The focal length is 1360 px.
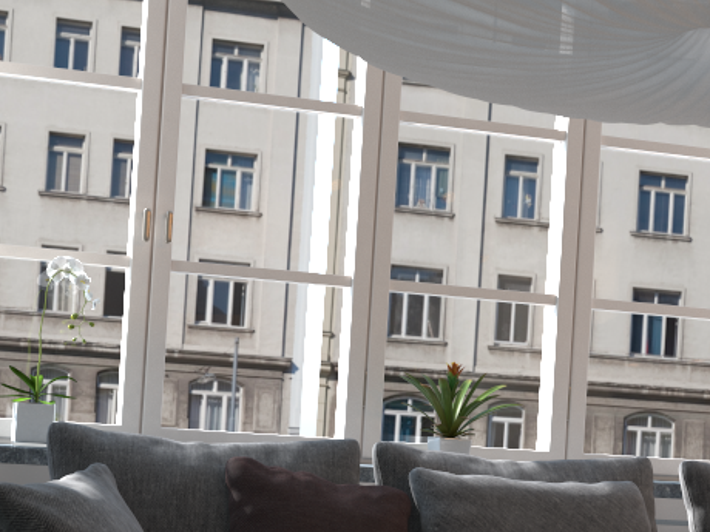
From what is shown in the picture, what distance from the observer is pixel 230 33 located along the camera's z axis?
59474mm

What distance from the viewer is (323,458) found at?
11.6ft

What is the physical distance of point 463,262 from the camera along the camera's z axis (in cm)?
5486

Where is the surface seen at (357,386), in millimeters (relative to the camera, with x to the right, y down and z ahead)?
(7, 371, 4199)

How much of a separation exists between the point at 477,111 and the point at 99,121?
16.5m

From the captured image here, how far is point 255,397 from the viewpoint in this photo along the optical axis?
189 feet

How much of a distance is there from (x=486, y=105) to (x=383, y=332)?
51.8m

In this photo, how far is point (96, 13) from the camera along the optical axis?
196 ft

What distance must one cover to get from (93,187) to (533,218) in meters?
19.0

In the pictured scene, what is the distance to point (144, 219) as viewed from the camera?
13.1 feet

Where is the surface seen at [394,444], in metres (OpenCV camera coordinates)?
(0.11, 0.48, 3.64)

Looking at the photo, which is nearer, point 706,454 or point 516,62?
point 516,62

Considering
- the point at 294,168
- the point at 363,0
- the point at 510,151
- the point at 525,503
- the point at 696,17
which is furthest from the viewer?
the point at 294,168

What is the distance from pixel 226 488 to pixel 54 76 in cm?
141

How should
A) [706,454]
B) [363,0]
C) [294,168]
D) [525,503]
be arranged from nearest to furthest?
[363,0] → [525,503] → [706,454] → [294,168]

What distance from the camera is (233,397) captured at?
57.7 m

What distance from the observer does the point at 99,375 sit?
58.4 meters

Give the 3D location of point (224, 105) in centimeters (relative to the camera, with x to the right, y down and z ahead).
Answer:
(-562, -683, 5928)

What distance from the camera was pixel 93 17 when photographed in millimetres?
59875

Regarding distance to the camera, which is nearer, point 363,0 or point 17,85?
point 363,0

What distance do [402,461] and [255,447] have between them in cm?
40

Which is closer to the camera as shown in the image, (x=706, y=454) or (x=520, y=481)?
(x=520, y=481)

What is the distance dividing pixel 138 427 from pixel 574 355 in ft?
4.69
